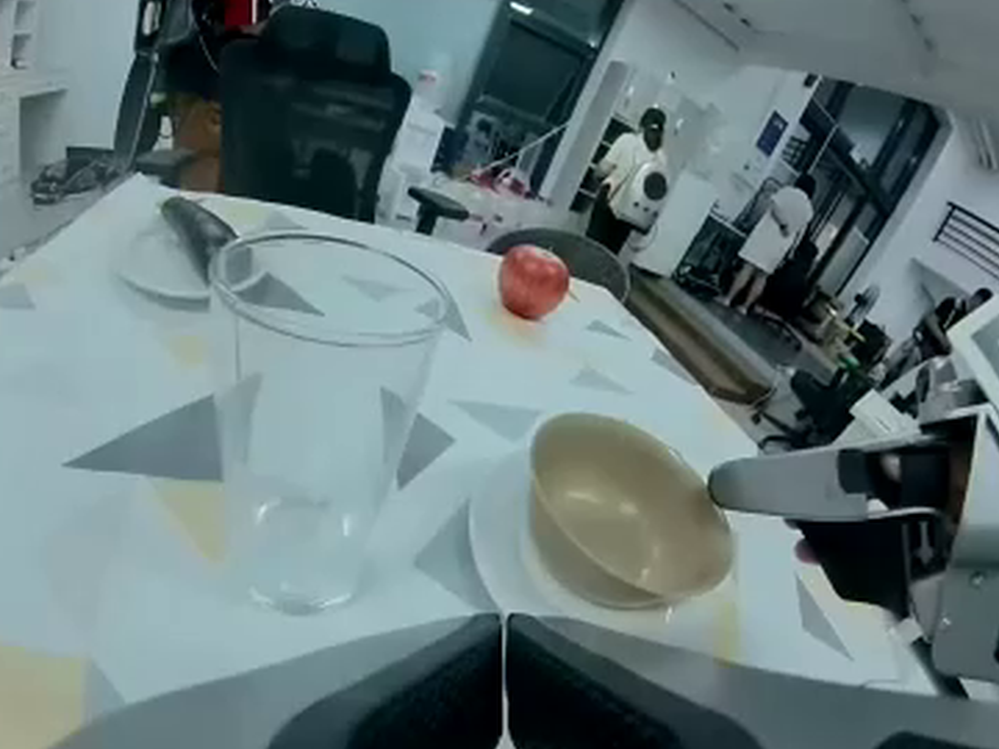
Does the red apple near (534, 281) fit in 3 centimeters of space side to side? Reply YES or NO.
NO
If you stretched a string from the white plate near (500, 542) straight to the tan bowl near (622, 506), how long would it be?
About 8.4 centimeters apart.
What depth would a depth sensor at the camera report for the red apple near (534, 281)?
Approximately 42.7 centimeters.
